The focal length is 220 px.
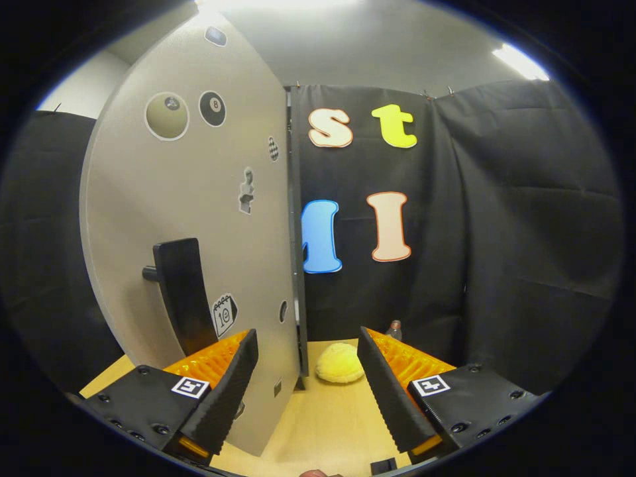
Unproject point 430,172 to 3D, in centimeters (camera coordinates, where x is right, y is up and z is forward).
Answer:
(45.0, 30.6, 75.2)

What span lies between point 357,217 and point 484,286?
1.878 feet

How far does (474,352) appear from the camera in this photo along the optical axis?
22.56 inches

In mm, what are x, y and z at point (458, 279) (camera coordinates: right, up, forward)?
(562, -178, 721)

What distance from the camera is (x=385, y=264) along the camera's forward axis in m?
0.785

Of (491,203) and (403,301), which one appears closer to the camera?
(491,203)

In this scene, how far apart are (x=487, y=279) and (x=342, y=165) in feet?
2.387

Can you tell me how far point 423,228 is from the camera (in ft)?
2.530

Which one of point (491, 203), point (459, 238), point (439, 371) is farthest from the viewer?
point (459, 238)

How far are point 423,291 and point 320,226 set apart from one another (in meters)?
0.504

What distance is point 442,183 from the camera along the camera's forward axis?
73.5 cm

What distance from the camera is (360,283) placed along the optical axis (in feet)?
2.594

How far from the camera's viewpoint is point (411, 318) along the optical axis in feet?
2.610

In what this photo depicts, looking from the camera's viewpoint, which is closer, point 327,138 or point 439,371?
point 439,371

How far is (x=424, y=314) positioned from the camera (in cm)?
77.7

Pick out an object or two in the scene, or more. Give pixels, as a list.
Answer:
- plain pale ceiling (371,46)
- light wooden tabletop (325,424)

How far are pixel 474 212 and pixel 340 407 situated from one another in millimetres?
858

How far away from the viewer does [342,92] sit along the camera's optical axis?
734mm
